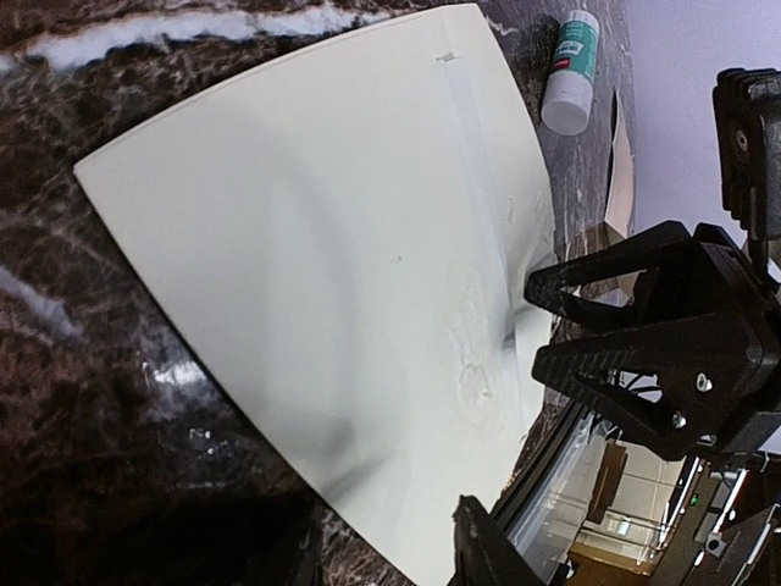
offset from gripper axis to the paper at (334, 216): Left by 0.012 m and up by 0.067 m
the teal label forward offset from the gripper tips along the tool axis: 0.147 m
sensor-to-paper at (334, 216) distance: 0.084 m
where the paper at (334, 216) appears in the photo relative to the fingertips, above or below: Above
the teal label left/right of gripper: Right
